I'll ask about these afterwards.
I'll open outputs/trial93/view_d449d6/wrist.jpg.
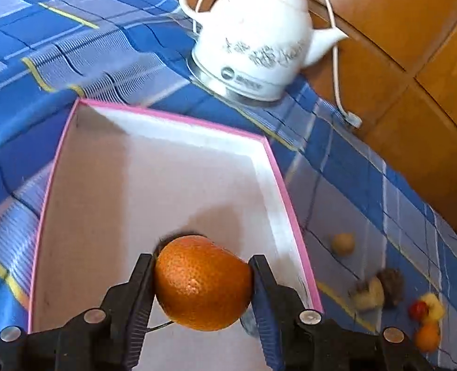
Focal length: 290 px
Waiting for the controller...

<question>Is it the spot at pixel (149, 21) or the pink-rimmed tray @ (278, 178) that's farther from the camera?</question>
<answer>the spot at pixel (149, 21)</answer>
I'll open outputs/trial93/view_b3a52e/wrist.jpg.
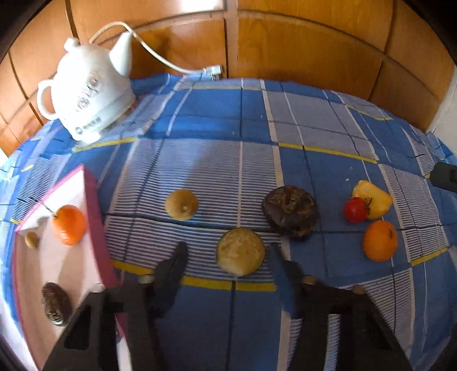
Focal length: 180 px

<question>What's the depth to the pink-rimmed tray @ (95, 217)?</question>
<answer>13.5 centimeters</answer>
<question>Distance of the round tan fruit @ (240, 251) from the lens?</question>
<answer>11.0 centimeters</answer>
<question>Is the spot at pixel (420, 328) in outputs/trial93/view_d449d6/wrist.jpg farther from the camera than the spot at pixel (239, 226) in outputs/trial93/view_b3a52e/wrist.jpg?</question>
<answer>yes</answer>
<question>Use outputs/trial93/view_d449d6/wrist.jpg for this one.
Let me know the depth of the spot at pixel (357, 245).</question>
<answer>31.3 centimeters</answer>
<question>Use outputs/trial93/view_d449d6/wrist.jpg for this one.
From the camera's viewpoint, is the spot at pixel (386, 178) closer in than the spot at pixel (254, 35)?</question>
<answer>no</answer>
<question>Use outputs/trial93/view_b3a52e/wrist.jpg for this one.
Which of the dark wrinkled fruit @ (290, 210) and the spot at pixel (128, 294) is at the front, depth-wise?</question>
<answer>the spot at pixel (128, 294)</answer>
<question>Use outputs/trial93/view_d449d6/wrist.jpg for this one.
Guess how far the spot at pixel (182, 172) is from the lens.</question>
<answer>25.1 centimeters</answer>
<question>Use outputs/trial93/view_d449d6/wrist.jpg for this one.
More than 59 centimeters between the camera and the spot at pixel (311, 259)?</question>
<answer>no</answer>
